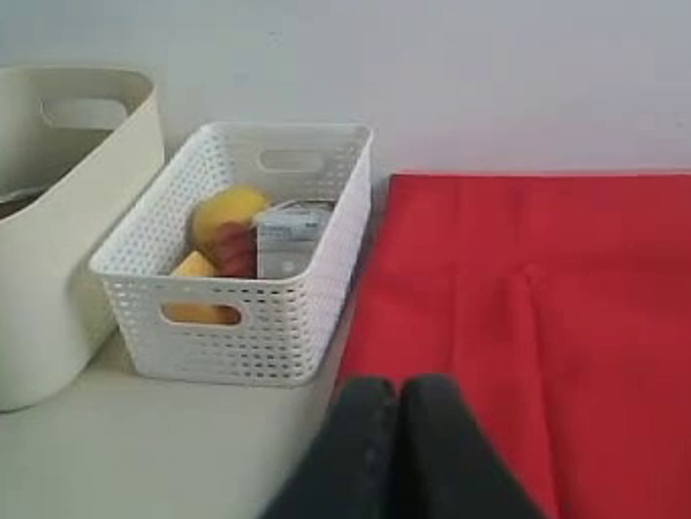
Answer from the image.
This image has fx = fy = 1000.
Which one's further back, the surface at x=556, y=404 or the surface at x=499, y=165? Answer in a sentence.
The surface at x=499, y=165 lies farther out.

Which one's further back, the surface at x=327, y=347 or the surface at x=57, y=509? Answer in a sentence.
The surface at x=327, y=347 lies farther out.

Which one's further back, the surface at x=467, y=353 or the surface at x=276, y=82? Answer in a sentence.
The surface at x=276, y=82 lies farther out.

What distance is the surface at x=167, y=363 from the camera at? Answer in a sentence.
It's roughly 67.4 cm from the lens.

